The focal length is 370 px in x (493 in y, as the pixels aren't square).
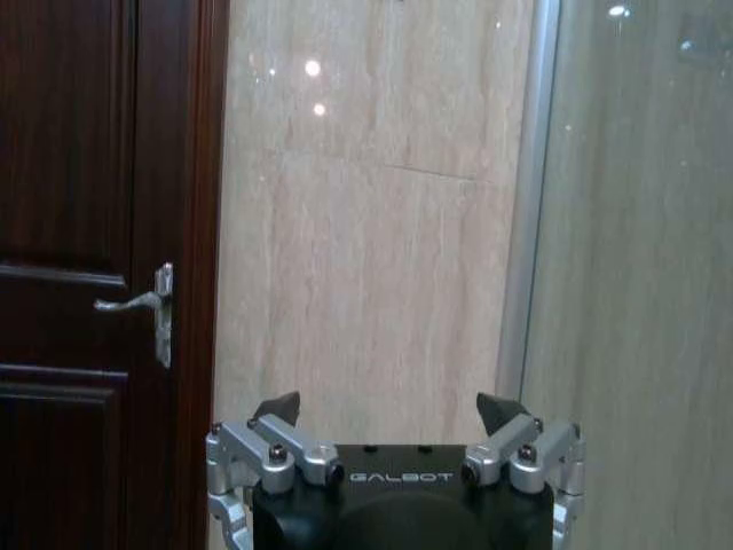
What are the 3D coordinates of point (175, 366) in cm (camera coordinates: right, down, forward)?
(-31.7, 10.4, 60.7)

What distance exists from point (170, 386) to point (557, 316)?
2.406ft

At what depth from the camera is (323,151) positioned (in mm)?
610

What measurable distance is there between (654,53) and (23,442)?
1.24 meters

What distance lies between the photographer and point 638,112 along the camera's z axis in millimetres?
643

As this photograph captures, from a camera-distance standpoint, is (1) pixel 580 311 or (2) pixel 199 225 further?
(1) pixel 580 311

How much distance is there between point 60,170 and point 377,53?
0.58 metres

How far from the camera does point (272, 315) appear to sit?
626 mm

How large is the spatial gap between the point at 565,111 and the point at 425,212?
26.8cm

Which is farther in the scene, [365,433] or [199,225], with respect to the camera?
[365,433]

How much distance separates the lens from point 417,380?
667 mm

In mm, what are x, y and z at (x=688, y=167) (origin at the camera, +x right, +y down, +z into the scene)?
(575, -153, 656)

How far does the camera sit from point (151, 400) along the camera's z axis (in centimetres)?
71.0

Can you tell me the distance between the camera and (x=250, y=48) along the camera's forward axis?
58.3cm

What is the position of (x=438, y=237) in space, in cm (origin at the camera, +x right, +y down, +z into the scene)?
(12.1, -5.8, 64.6)

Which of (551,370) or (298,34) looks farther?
(551,370)

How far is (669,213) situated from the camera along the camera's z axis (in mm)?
674

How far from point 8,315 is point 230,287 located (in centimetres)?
42.7

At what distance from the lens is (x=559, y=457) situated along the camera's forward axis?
0.14m

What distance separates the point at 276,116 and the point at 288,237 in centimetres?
14.7

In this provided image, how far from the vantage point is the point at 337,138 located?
24.06 inches
